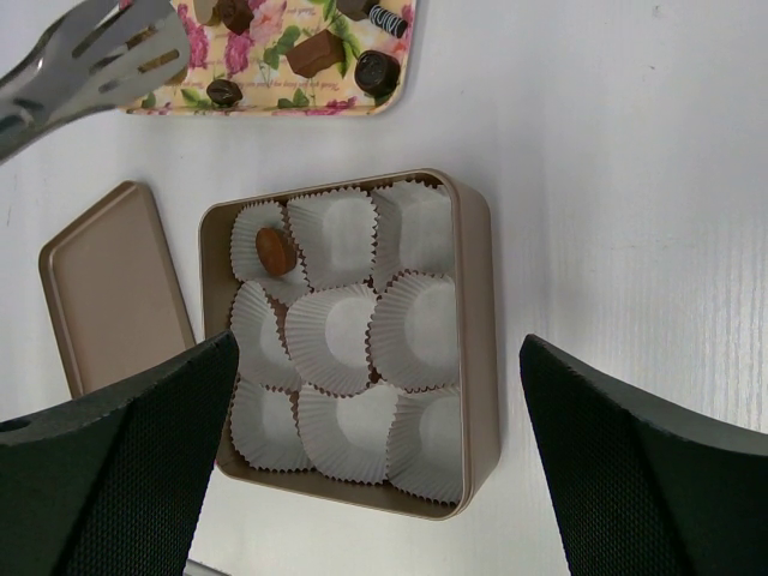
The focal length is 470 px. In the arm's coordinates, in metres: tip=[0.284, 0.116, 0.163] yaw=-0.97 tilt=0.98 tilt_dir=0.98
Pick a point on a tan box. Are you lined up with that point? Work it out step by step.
Tan box: at (475, 318)
Going straight down, the gripper lands at: (485, 322)
Error right in the picture: about -0.004 m
Error up in the picture: about 0.001 m
Picture right, in the arm's axes = (cos(yaw), sin(yaw)) = (cos(-0.97), sin(-0.97)) = (0.565, -0.825)
Picture up, in the arm's axes = (-sin(yaw), cos(yaw)) = (0.825, 0.565)
Move = error right * picture right + error up * picture up = -0.004 * (0.565, -0.825) + 0.001 * (0.825, 0.565) = (-0.001, 0.004) m
New position = tip + move = (0.284, 0.116) + (-0.001, 0.004) = (0.283, 0.120) m
Length of the move = sqrt((-0.001)^2 + 0.004^2) = 0.004 m
Lined up (within 0.02 m)? 0.004 < 0.02, so yes
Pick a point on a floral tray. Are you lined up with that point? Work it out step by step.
Floral tray: at (249, 59)
Going straight down, the gripper lands at: (485, 322)
Error right in the picture: about -0.190 m
Error up in the picture: about 0.191 m
Picture right, in the arm's axes = (cos(yaw), sin(yaw)) = (cos(-0.97), sin(-0.97)) = (0.565, -0.825)
Picture up, in the arm's axes = (-sin(yaw), cos(yaw)) = (0.825, 0.565)
Move = error right * picture right + error up * picture up = -0.190 * (0.565, -0.825) + 0.191 * (0.825, 0.565) = (0.050, 0.265) m
New position = tip + move = (0.284, 0.116) + (0.050, 0.265) = (0.334, 0.381) m
Length of the move = sqrt(0.050^2 + 0.265^2) = 0.270 m
Lined up (within 0.02 m)? 0.270 >= 0.02, so no
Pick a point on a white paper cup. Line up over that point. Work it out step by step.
White paper cup: at (327, 324)
Going straight down, the gripper lands at: (485, 322)
Error right in the picture: about -0.121 m
Error up in the picture: about -0.008 m
Picture right, in the arm's axes = (cos(yaw), sin(yaw)) = (cos(-0.97), sin(-0.97)) = (0.565, -0.825)
Picture up, in the arm's axes = (-sin(yaw), cos(yaw)) = (0.825, 0.565)
Move = error right * picture right + error up * picture up = -0.121 * (0.565, -0.825) + (-0.008) * (0.825, 0.565) = (-0.075, 0.095) m
New position = tip + move = (0.284, 0.116) + (-0.075, 0.095) = (0.209, 0.211) m
Length of the move = sqrt((-0.075)^2 + 0.095^2) = 0.121 m
Already lined up (within 0.02 m)? 0.121 >= 0.02, so no
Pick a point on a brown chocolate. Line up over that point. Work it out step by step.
Brown chocolate: at (321, 51)
Going straight down, the gripper lands at: (485, 322)
Error right in the picture: about -0.113 m
Error up in the picture: about 0.173 m
Picture right, in the arm's axes = (cos(yaw), sin(yaw)) = (cos(-0.97), sin(-0.97)) = (0.565, -0.825)
Picture up, in the arm's axes = (-sin(yaw), cos(yaw)) = (0.825, 0.565)
Move = error right * picture right + error up * picture up = -0.113 * (0.565, -0.825) + 0.173 * (0.825, 0.565) = (0.079, 0.191) m
New position = tip + move = (0.284, 0.116) + (0.079, 0.191) = (0.363, 0.307) m
Length of the move = sqrt(0.079^2 + 0.191^2) = 0.207 m
Already lined up (within 0.02 m)? 0.207 >= 0.02, so no
